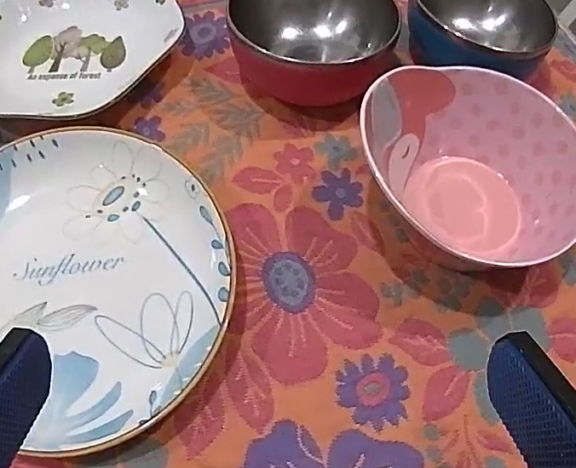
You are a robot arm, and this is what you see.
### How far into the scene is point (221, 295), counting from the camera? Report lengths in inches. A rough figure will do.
The camera is 11 inches from point (221, 295).

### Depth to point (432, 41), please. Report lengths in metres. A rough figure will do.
Roughly 0.34 metres.

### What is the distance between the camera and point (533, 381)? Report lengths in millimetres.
The camera is 94 millimetres from point (533, 381).

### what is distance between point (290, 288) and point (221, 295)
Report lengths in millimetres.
Roughly 48 millimetres.

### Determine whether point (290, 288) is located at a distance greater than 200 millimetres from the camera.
Yes.

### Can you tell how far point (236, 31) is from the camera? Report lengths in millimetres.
Looks like 311 millimetres.

